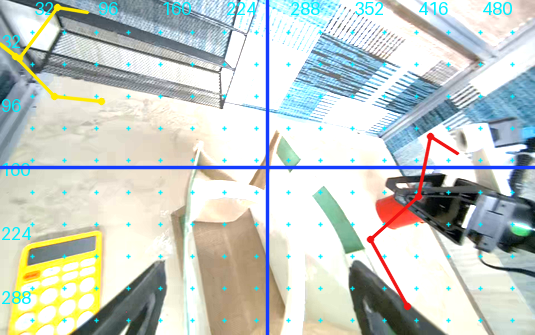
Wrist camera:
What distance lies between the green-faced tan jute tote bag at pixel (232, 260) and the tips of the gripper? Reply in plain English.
The green-faced tan jute tote bag at pixel (232, 260) is 30.0 cm away.

